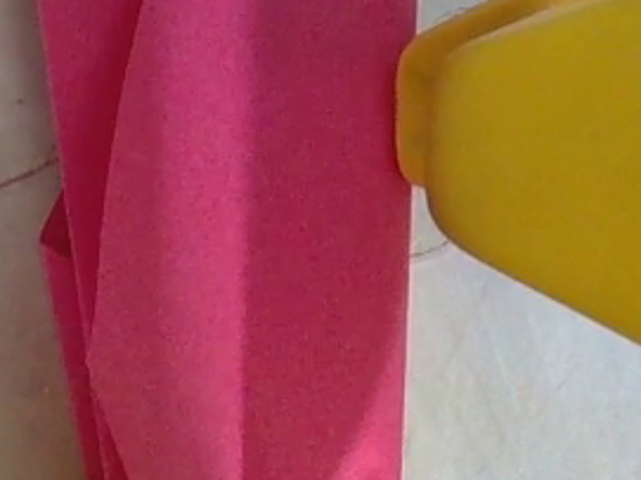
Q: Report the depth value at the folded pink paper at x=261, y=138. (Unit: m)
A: Its depth is about 0.100m.
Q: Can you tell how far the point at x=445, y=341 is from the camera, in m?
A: Roughly 0.146m from the viewpoint.
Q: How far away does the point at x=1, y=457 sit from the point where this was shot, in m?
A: 0.082m from the camera.
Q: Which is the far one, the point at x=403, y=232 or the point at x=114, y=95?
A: The point at x=403, y=232 is farther.
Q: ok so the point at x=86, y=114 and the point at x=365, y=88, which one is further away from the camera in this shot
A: The point at x=365, y=88 is farther.
